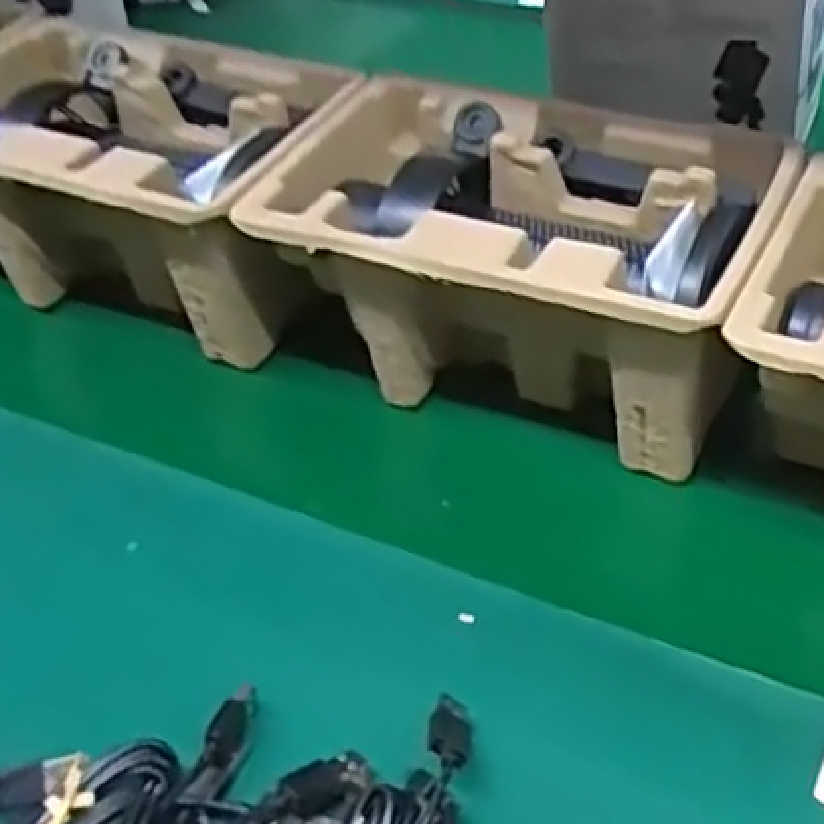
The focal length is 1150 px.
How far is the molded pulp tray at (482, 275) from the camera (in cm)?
54.1
